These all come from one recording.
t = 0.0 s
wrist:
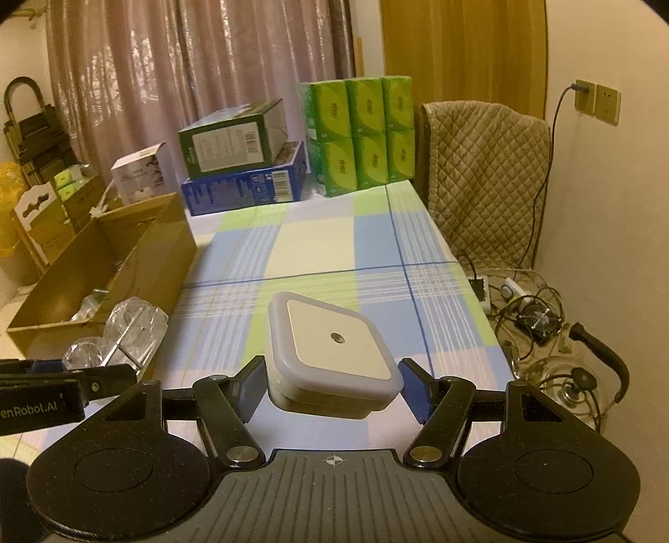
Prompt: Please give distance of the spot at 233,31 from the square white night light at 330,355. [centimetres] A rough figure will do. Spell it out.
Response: one hundred seventy-three centimetres

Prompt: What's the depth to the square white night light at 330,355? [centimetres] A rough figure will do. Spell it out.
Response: twelve centimetres

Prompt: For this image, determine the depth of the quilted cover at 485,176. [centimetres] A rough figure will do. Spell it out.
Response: seventy-seven centimetres

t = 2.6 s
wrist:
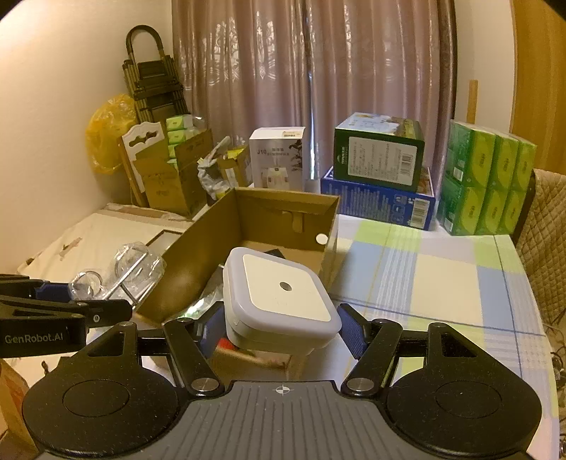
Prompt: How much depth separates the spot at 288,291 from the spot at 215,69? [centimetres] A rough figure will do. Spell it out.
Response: one hundred forty centimetres

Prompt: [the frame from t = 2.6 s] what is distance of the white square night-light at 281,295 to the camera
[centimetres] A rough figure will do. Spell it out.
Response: twelve centimetres

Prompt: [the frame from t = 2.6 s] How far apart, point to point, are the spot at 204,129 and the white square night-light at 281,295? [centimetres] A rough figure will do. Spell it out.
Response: one hundred fifty-three centimetres

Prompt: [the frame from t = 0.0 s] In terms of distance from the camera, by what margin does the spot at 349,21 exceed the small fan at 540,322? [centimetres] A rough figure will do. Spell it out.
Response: thirty-nine centimetres

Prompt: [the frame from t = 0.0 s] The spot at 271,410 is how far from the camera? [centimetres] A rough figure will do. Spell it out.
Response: thirty-one centimetres

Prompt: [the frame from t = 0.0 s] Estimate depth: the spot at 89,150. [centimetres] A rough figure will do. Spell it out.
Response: one hundred forty-three centimetres

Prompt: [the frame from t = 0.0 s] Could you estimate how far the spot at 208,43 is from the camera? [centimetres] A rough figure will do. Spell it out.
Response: one hundred fifteen centimetres

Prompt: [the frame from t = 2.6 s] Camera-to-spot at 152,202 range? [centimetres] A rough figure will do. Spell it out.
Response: one hundred thirty-two centimetres

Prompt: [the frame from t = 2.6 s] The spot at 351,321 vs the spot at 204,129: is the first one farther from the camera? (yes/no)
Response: no

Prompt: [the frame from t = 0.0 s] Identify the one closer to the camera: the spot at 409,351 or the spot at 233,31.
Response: the spot at 409,351

